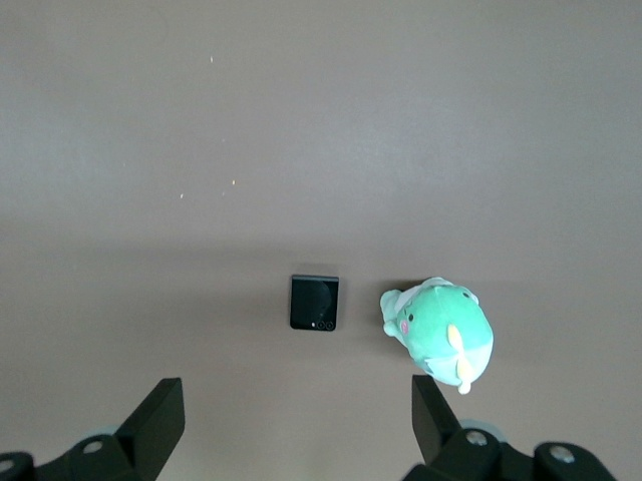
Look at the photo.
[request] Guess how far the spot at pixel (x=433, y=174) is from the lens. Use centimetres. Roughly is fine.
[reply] 57 cm
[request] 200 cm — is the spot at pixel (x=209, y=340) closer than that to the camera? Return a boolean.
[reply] True
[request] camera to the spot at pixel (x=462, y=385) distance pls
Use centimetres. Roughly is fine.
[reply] 43 cm
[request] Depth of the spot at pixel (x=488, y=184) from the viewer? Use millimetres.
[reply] 565 mm
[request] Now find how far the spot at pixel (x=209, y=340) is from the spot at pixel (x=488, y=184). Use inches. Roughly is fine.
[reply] 19 in
